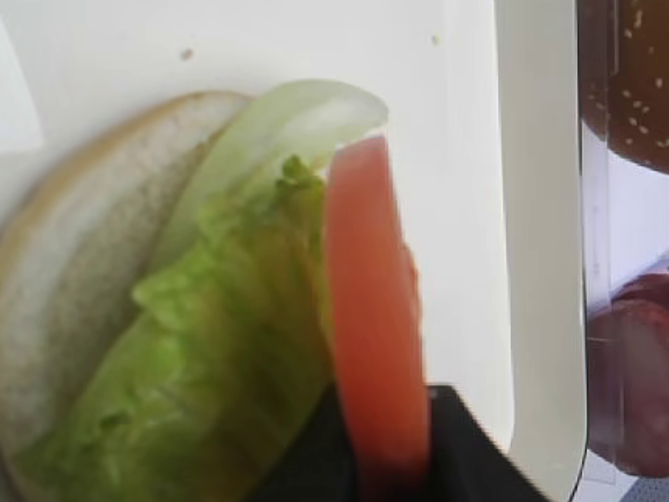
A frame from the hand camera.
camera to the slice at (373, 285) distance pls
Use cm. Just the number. 9.3
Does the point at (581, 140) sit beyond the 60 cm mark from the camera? Nope.
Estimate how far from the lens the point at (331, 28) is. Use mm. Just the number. 186
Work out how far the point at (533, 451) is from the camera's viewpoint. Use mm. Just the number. 267
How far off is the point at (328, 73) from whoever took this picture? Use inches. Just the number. 7.3
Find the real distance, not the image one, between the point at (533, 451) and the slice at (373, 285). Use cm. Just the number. 19.8
